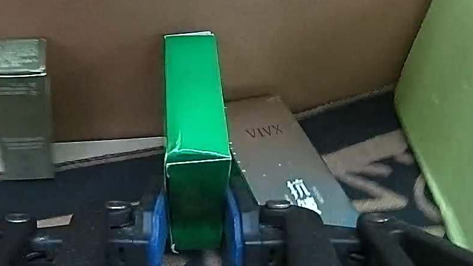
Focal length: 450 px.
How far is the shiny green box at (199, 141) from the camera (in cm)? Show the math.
True span ≈ 1.9 cm
Endpoints: (165, 141), (229, 141)
Span in the image = 229 − 165 = 64 px
Distance = focal length × true span / span in the image = 450 × 1.9 / 64 = 13.4 cm
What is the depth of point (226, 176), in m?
0.13
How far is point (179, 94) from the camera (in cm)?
14.8
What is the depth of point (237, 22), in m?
0.20
